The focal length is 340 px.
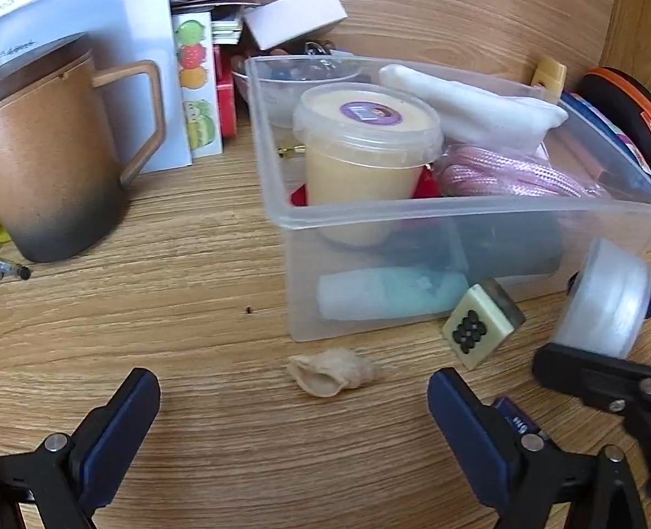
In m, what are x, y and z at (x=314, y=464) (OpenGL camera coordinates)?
(-0.003, -0.072, -0.106)

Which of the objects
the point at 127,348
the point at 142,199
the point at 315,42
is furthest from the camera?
the point at 315,42

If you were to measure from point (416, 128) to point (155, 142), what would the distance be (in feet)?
0.462

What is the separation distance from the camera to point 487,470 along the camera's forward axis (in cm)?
6.6

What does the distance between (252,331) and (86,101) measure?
140mm

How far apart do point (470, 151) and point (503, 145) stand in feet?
0.068

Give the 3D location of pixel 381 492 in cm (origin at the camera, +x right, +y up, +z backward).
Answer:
(2.2, -8.2, -10.0)

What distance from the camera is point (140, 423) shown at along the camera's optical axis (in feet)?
0.274

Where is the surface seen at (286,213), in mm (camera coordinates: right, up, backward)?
(-9, 12, -81)

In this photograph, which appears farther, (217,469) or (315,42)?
(315,42)

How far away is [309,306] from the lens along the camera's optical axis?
0.118 m

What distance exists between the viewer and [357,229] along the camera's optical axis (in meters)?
0.088

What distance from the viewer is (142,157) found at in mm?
169

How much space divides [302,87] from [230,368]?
0.609ft

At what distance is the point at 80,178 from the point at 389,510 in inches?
7.98

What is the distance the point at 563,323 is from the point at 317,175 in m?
0.118

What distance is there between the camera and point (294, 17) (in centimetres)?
19.8

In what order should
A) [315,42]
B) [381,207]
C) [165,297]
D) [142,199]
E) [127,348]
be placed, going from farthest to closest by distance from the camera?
[315,42]
[142,199]
[165,297]
[127,348]
[381,207]

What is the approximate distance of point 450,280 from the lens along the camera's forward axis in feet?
0.407

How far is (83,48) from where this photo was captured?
0.105 m

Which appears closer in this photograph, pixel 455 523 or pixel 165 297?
pixel 455 523

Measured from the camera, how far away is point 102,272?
0.151 meters

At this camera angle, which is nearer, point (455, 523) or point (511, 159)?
point (455, 523)
